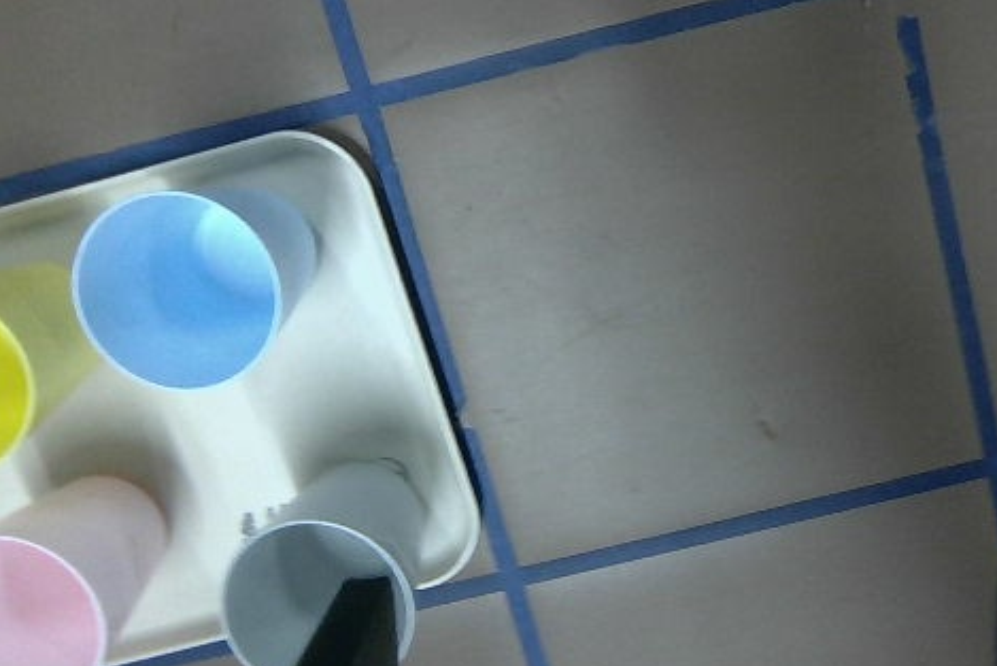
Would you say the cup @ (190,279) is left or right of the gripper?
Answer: Left.
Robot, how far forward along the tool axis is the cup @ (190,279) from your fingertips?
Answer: 25.2cm.
